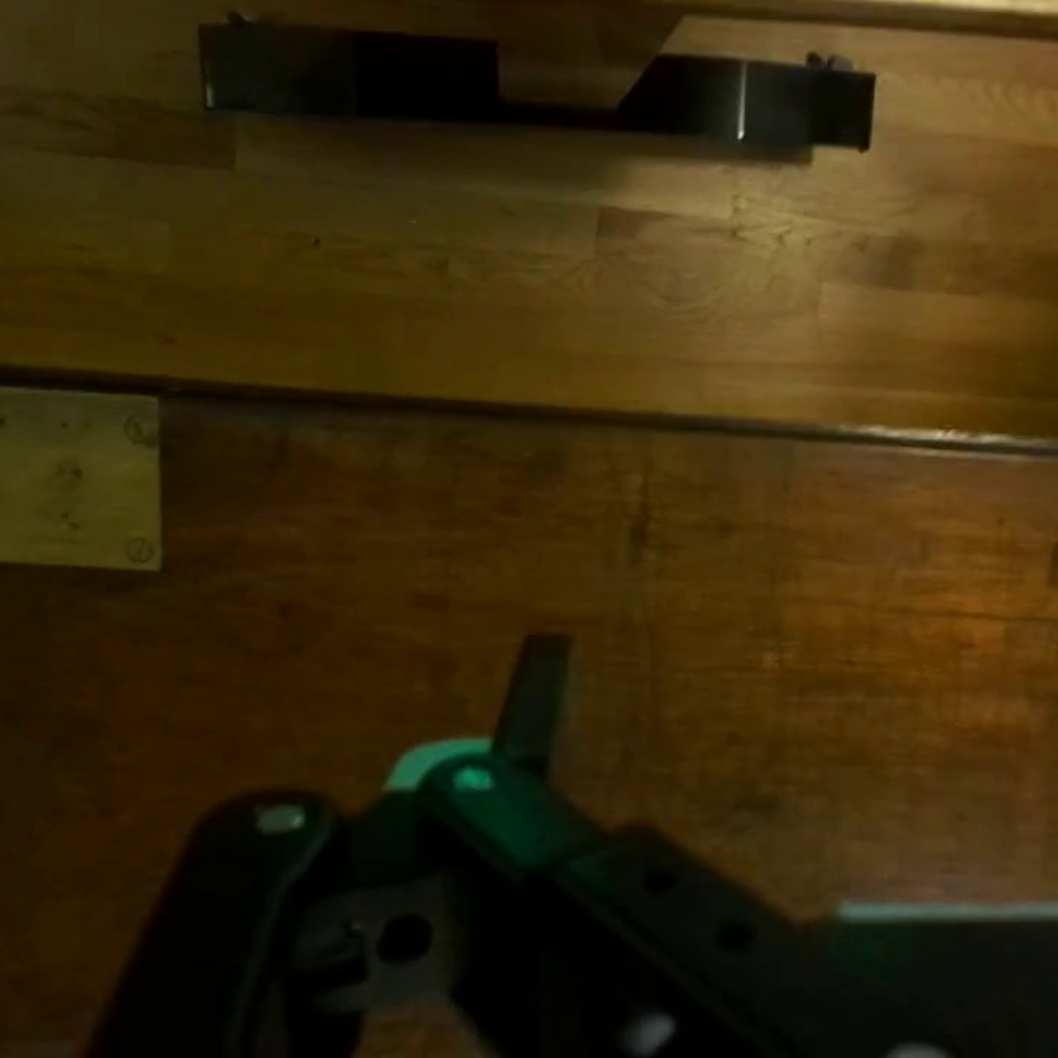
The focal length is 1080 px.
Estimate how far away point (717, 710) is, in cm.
45.5
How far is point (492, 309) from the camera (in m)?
1.161
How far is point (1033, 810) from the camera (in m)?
0.489
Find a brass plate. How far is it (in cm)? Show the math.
Pixel: (43, 478)
Opposite edges: (37, 565), (46, 390)
Span in the image = √((46 - 37)² + (565 - 390)²) = 175 px
True span ≈ 6.5 cm
Depth = focal length · true span / span in the image = 1080 · 6.5 / 175 = 40.1 cm
